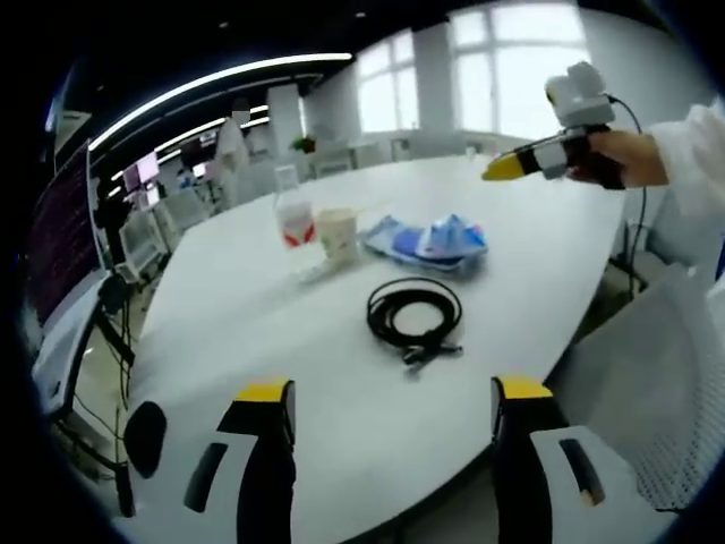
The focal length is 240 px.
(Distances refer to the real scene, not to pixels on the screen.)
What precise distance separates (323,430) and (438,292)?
21.4 centimetres

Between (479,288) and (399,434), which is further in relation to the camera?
(479,288)

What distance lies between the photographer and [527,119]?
5.674 ft

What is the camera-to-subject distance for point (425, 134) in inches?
112.34

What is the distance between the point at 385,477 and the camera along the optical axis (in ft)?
0.46

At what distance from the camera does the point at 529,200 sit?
634mm

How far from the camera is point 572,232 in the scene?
0.44m

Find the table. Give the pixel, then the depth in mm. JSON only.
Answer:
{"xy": [248, 341], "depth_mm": 270}

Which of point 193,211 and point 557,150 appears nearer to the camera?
point 557,150

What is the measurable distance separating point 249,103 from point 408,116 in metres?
3.88

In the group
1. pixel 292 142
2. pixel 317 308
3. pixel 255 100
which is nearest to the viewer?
pixel 317 308

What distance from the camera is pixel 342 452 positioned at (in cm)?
16.0

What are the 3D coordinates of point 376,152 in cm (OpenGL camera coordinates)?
(-14.0, 185.7, -318.2)

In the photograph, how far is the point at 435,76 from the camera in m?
2.27

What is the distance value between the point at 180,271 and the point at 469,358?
679 millimetres

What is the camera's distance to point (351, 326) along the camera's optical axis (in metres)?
0.28

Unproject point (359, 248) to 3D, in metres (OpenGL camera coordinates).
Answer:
(-0.049, 0.057, -0.442)

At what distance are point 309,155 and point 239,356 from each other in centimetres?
328.5
